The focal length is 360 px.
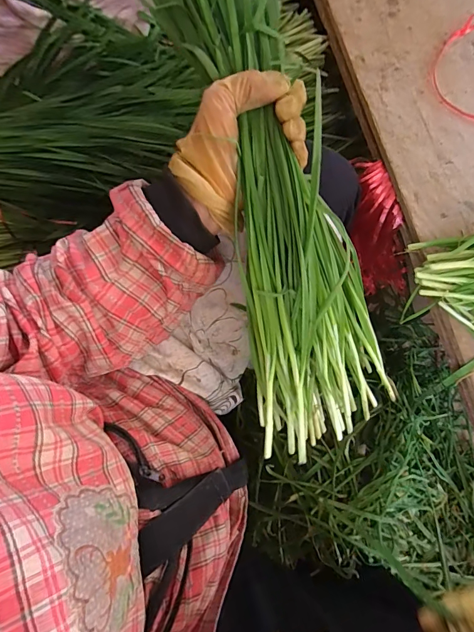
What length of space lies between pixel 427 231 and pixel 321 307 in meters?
0.191

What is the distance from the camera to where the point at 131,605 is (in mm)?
253

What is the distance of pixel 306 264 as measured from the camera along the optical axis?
27.3cm

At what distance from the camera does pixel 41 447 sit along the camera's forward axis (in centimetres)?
23.6

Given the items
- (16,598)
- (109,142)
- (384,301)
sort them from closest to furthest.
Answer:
(16,598) < (109,142) < (384,301)

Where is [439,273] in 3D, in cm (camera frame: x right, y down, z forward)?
(19.2, -3.9, 32.2)

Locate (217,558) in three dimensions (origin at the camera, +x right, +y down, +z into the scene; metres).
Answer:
(-0.016, 0.216, 0.313)

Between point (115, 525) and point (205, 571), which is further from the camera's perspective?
point (205, 571)

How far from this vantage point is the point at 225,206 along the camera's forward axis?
284 millimetres

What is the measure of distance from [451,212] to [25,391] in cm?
41.9

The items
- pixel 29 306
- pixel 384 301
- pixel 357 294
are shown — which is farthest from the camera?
pixel 384 301

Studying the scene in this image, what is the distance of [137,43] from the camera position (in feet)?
1.728

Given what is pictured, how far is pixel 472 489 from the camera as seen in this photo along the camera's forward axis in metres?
0.599

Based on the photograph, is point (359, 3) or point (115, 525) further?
point (359, 3)

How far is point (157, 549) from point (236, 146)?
0.320 metres

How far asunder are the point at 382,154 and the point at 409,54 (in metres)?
0.147

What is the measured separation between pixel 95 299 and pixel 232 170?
145 millimetres

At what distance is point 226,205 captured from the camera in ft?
0.933

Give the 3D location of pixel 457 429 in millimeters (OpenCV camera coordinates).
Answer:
(429, 222, 641)

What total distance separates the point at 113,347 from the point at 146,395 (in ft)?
0.199

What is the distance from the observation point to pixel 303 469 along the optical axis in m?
0.454

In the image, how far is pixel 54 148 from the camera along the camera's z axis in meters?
0.554

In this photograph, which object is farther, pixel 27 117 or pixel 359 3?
pixel 27 117
